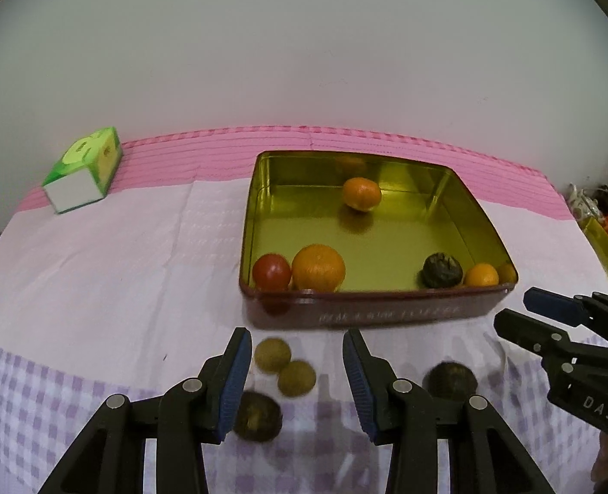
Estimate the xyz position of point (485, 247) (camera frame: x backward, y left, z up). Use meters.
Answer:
(-0.230, -0.189, 0.003)

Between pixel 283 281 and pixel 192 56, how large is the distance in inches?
15.00

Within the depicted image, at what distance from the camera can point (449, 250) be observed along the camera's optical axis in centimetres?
26.1

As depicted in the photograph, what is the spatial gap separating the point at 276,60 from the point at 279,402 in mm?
433

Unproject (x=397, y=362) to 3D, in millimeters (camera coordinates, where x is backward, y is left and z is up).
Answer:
(-179, -72, -86)

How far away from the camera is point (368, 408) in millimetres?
71

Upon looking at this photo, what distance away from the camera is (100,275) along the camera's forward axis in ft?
0.69

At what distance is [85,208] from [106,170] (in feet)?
0.21

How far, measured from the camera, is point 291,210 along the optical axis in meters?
0.28

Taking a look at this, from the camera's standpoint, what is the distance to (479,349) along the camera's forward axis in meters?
0.19

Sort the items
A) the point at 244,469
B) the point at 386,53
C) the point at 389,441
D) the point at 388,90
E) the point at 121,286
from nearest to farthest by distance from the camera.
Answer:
the point at 389,441, the point at 244,469, the point at 121,286, the point at 386,53, the point at 388,90

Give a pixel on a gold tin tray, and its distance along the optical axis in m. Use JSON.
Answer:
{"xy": [385, 296], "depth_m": 0.161}

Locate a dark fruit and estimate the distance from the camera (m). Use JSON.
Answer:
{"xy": [442, 270], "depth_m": 0.212}

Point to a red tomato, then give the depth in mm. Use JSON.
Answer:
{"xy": [272, 271], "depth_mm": 196}

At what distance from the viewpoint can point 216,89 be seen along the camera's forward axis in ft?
1.18

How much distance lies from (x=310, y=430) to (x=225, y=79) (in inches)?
18.02

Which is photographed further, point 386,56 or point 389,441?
point 386,56

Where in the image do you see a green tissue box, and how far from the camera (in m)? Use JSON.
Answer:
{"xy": [83, 169], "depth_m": 0.248}

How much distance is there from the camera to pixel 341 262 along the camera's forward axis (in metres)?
0.21

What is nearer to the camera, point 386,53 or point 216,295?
point 216,295

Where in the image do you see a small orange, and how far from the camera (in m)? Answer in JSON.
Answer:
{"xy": [360, 194], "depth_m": 0.262}

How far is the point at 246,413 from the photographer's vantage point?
0.13m
